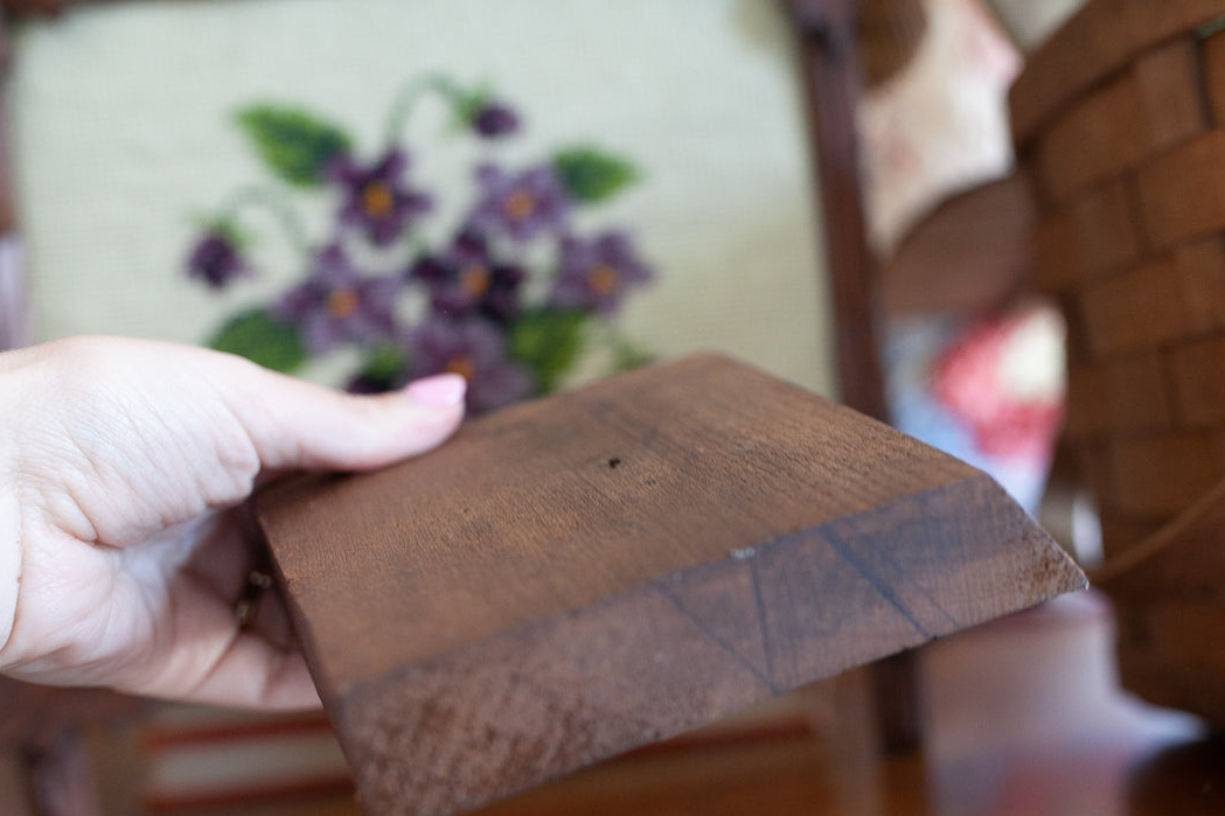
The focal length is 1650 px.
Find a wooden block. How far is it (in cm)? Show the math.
Position in the image: (625, 572)
Edge pixels: (307, 640), (1003, 499)
Size in pixels = sqrt((1003 - 307)**2 + (640 - 499)**2) = 710 px
Real size ~ 17.5 cm
Depth = focal length * real size / size in pixels = 1650 * 17.5 / 710 = 40.7 cm
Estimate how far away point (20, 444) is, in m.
0.476
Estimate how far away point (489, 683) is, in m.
0.388
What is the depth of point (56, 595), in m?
0.507
